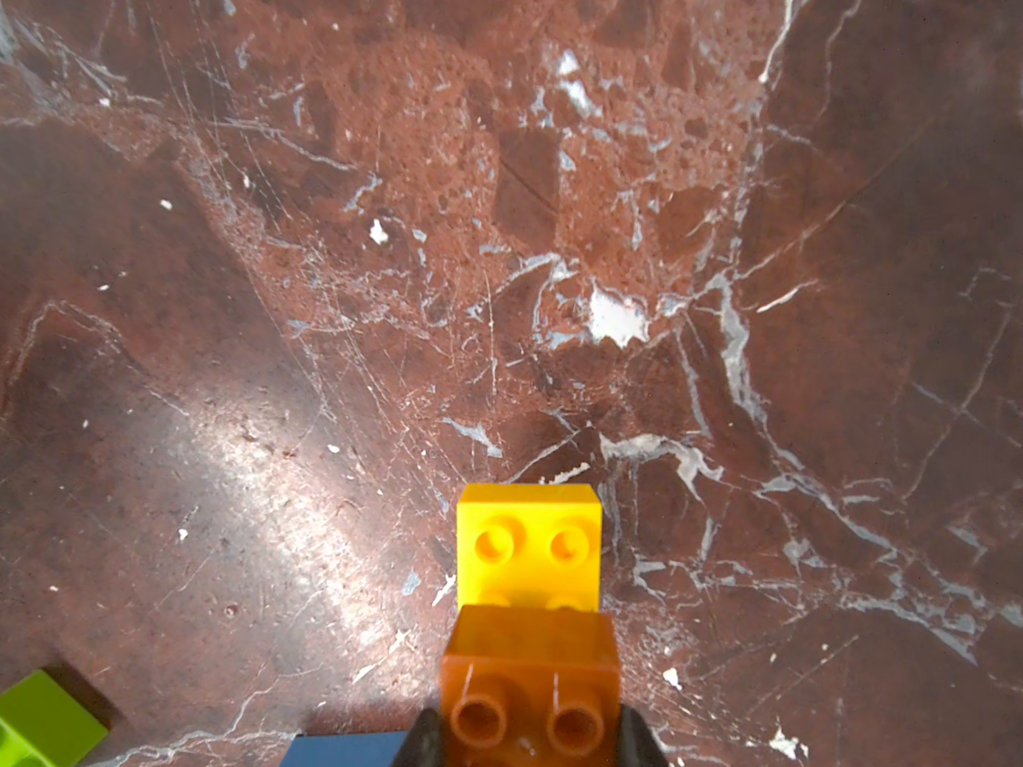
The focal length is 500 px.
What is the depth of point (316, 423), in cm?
16.3
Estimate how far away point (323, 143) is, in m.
0.150
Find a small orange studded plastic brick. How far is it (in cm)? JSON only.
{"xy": [528, 661], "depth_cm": 8.8}
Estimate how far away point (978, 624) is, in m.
0.177
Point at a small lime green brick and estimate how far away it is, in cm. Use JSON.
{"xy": [32, 732], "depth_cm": 16.0}
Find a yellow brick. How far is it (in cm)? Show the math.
Position in the image: (528, 529)
Opposite edges: (457, 547), (599, 548)
Span in the image = sqrt((599 - 457)^2 + (548 - 547)^2) = 142 px
True span: about 3.1 cm
Depth = focal length * true span / span in the image = 500 * 3.1 / 142 = 10.9 cm
